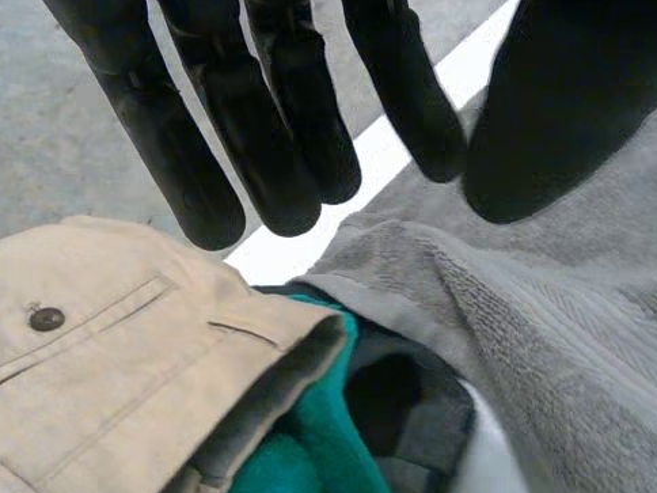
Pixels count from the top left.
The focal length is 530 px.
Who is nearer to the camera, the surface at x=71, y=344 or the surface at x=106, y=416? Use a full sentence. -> Between the surface at x=71, y=344 and the surface at x=106, y=416, the one more in the foreground is the surface at x=106, y=416.
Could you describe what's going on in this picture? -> Black robotic fingers reach down from the top of the view over a loose pile of fabric items. There is a tan piece of clothing on the left, a grey textured cloth on the right, and teal and dark material between them. Behind them is a grey surface crossed by a white diagonal strip.
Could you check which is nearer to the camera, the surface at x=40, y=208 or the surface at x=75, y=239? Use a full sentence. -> Of the surface at x=40, y=208 and the surface at x=75, y=239, the shallower in depth is the surface at x=75, y=239.
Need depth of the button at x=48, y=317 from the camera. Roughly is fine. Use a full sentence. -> The depth of the button at x=48, y=317 is 11 inches.
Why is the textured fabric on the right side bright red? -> The textured fabric on the right isn't red; it's grey.
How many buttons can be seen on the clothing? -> Just one.
